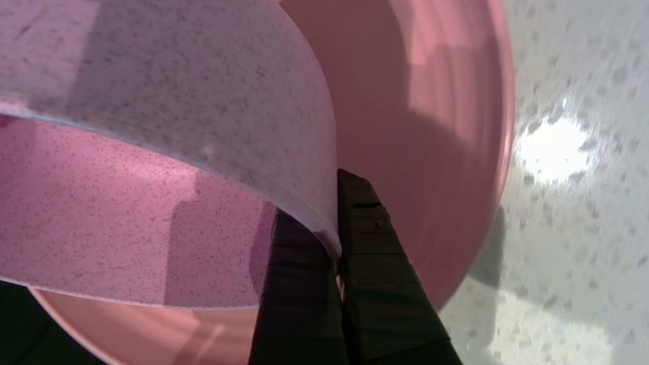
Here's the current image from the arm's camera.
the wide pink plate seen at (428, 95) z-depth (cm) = 15.7
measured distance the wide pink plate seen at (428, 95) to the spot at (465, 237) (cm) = 4.9
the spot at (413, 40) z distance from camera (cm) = 15.6
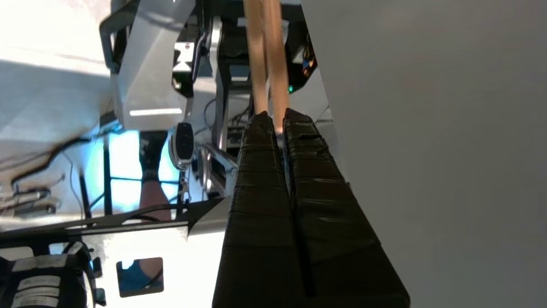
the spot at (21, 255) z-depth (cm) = 37.5
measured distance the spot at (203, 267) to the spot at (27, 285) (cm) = 18.7
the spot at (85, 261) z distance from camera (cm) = 39.9
